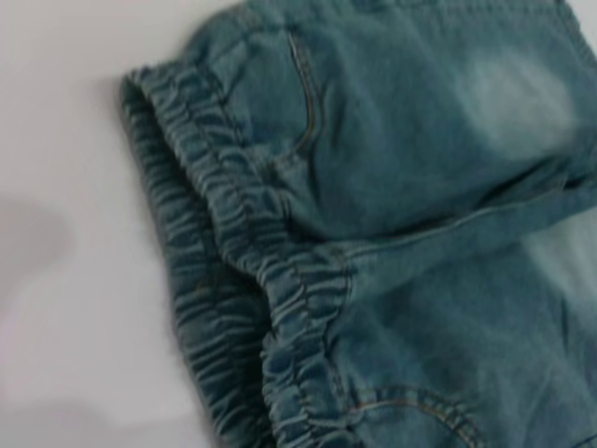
Input: Estimate the camera's range to the spot at [291, 347]. I need it in millimetres.
Output: 249
Input: Estimate the camera's range to the spot at [479, 421]. I need it in millimetres.
Output: 298
Input: Estimate the camera's range to the spot at [206, 62]. I need it in millimetres.
Output: 294
Input: Estimate the camera's range to the spot at [424, 16]. I need it in millimetres.
Output: 424
Input: Estimate the camera's range to the spot at [207, 235]. I need it in millimetres.
Output: 261
